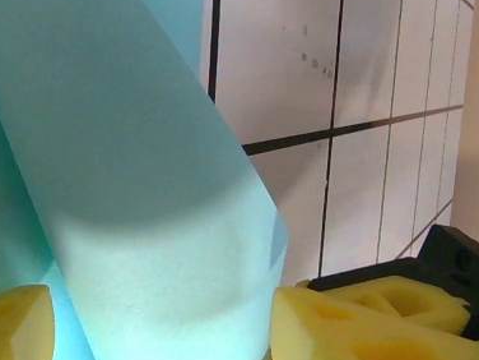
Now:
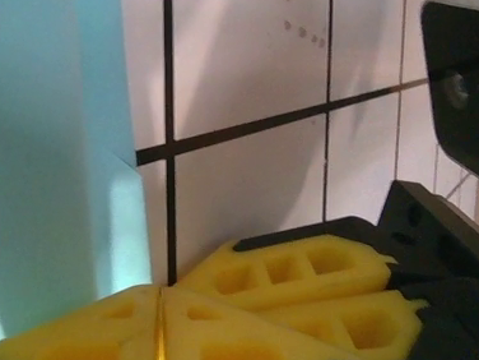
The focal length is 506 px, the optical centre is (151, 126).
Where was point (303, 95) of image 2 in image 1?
[312, 120]
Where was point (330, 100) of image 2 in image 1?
[333, 127]
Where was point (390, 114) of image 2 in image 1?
[381, 145]
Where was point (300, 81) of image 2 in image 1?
[310, 107]
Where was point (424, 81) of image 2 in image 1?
[410, 118]
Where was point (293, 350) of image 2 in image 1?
on the gripper
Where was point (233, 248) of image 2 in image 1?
moved
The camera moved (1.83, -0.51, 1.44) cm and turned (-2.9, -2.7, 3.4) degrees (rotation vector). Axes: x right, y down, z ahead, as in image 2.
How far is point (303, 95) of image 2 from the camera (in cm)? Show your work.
Match in image 1: (312, 120)
Lens distortion: small
With the camera's turn undone = (312, 120) rotated by (2.9, 2.7, -3.4) degrees = (338, 84)
Shift in x = 338 - 303 = 35 px
Pixels from centre = 338 - 151 = 187 px
Depth = (focal length * move right - pixels from centre * move ahead) / shift = (506 * 1.83 - 187 * 1.44) / 35 = (925.98 - 269.28) / 35 = 656.7 / 35 = 18.8 cm
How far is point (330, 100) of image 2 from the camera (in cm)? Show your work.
Match in image 1: (333, 127)
Lens distortion: small
With the camera's turn undone = (333, 127) rotated by (2.9, 2.7, -3.4) degrees = (360, 89)
Shift in x = 360 - 330 = 30 px
Pixels from centre = 360 - 151 = 209 px
Depth = (focal length * move right - pixels from centre * move ahead) / shift = (506 * 1.83 - 209 * 1.44) / 30 = (925.98 - 300.96) / 30 = 625.02 / 30 = 20.8 cm
